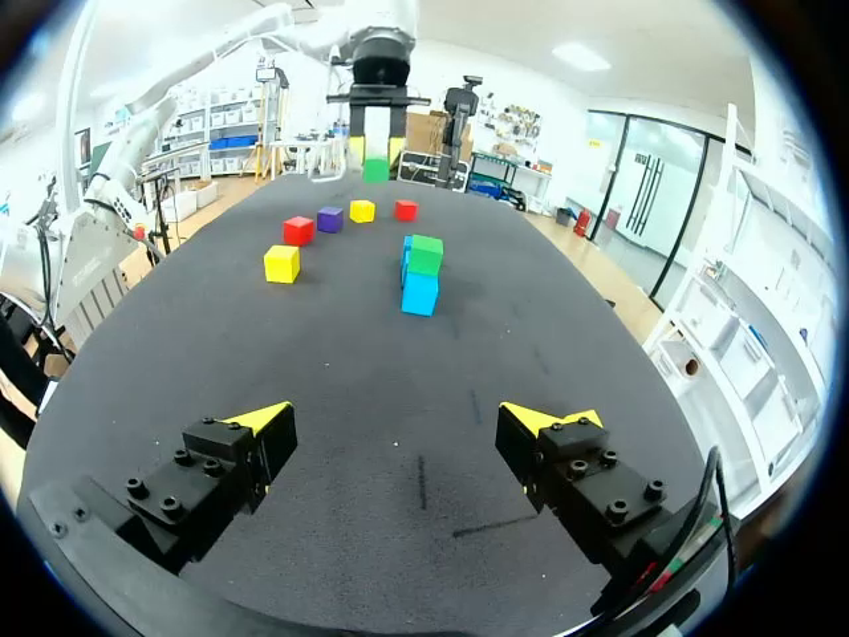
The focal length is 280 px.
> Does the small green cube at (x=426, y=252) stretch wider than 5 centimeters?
nope
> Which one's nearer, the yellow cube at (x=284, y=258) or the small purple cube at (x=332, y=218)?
the yellow cube
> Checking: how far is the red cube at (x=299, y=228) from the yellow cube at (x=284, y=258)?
roughly 8.8 centimeters
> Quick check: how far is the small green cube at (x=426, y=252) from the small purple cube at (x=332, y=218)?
roughly 19.3 centimeters
